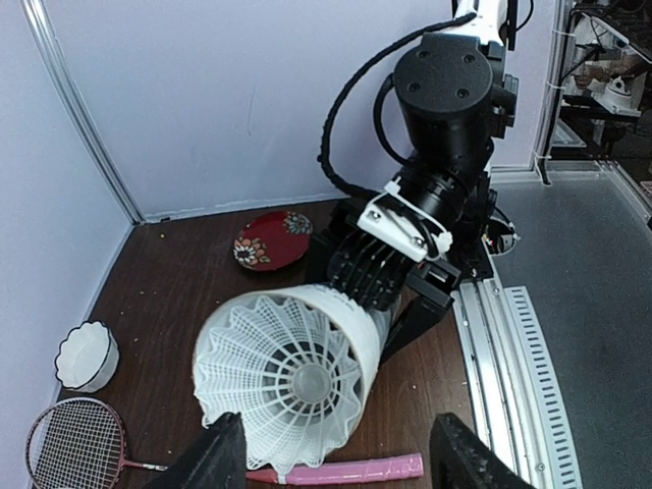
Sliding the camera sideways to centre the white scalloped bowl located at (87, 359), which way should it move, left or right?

left

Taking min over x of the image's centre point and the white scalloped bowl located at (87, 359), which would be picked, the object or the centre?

the object

